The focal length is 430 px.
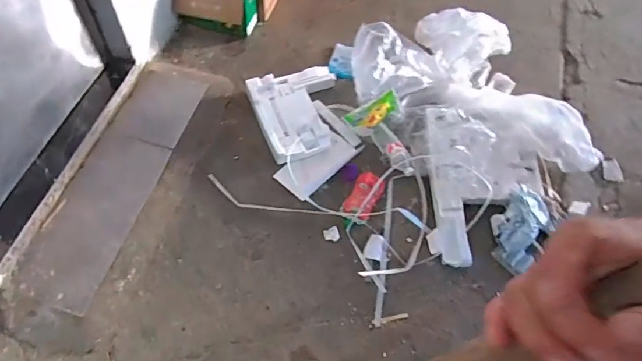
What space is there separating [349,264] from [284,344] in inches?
12.58

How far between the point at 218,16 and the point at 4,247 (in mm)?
1176

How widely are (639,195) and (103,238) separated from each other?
1876mm

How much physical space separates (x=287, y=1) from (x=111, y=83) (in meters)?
0.909

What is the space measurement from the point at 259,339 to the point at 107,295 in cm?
47.8

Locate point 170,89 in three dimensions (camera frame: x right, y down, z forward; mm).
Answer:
(-584, -352, 1590)

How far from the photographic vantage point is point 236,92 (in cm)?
172.4

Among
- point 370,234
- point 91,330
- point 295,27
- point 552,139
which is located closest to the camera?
point 91,330

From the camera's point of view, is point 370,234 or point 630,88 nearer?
point 370,234

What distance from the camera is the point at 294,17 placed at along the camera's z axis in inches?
77.35

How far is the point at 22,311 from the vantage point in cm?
118.9

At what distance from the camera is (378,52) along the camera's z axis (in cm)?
156.9

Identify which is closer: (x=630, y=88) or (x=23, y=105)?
(x=23, y=105)

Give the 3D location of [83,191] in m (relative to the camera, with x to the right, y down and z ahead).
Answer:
(-0.782, 0.035, 1.322)

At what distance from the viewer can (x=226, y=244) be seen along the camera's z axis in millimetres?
1382

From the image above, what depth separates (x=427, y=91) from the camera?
1.701m

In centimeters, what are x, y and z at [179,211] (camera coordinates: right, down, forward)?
(-48.6, 10.4, 141.3)

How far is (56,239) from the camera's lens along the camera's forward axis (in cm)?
126.9

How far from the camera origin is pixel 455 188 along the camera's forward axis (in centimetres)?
151.6

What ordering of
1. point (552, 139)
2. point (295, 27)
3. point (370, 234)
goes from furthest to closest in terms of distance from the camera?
1. point (295, 27)
2. point (552, 139)
3. point (370, 234)

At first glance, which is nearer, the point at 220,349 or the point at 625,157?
the point at 220,349

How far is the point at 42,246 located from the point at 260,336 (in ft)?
2.446

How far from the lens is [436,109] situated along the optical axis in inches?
62.40
